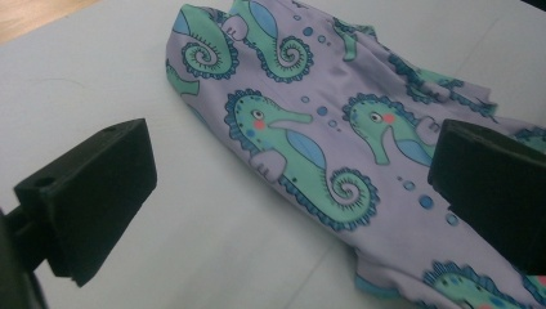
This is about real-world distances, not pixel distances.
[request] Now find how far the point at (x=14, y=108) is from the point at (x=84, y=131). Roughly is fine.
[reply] about 6 centimetres
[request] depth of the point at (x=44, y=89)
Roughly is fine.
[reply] about 21 centimetres
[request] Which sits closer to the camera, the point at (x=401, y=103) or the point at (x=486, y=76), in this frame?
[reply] the point at (x=401, y=103)
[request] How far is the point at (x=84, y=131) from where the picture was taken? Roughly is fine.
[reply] about 20 centimetres
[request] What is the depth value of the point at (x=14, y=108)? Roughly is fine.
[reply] about 20 centimetres
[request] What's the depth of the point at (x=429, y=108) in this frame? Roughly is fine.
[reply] about 20 centimetres
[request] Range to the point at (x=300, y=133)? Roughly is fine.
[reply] about 19 centimetres
